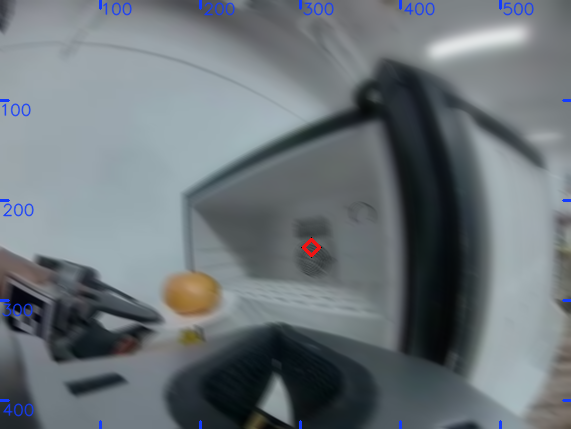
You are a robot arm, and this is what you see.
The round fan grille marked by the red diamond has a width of 8.3cm.
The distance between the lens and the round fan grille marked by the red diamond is 39.5cm.
